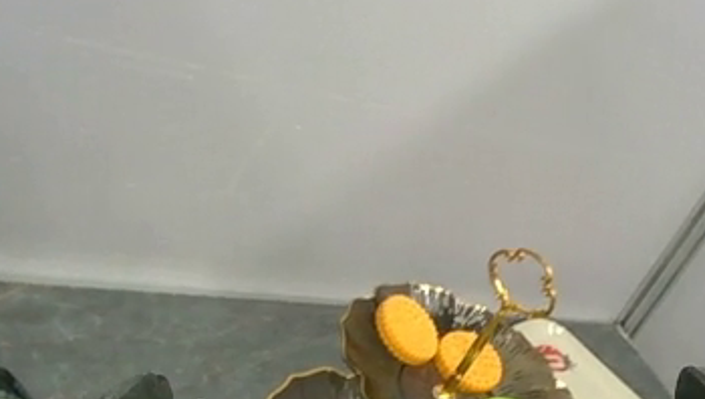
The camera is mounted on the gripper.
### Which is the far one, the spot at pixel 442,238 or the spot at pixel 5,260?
the spot at pixel 442,238

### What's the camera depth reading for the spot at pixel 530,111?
~95.6cm

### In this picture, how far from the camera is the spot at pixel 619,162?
~104.3cm

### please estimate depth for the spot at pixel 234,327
~89.2cm

